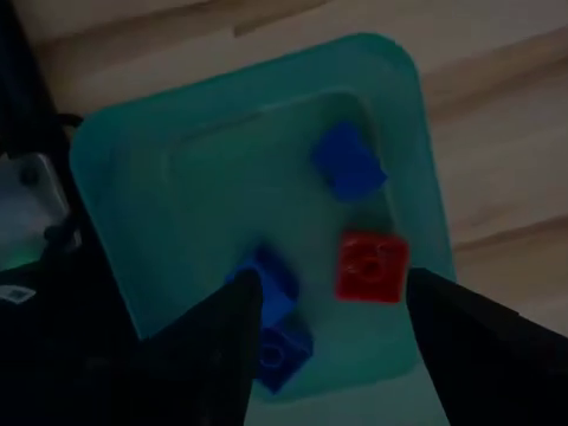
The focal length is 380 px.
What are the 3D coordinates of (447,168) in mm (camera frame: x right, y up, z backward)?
(87, 23, -198)

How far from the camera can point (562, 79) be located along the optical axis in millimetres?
185

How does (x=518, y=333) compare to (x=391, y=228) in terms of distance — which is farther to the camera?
(x=391, y=228)

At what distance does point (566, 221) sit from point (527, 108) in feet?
0.218

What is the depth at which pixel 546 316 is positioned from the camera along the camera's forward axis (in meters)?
0.212

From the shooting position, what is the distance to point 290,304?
193 mm

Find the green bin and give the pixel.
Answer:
[101,131]

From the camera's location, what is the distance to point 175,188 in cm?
20.9

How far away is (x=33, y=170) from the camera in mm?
191

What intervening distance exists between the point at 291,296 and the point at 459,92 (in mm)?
135

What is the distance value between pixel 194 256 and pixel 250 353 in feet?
0.433

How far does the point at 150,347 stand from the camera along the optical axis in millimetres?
61

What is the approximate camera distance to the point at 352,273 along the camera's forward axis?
0.190 meters

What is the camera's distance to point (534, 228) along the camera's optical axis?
0.662 feet

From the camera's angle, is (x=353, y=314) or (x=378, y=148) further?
(x=353, y=314)

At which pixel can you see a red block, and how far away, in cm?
(372, 266), 18.9 cm

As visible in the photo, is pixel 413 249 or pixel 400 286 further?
pixel 413 249

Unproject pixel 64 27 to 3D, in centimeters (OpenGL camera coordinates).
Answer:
(-10.9, 9.2, -19.6)

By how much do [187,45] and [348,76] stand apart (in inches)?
3.23
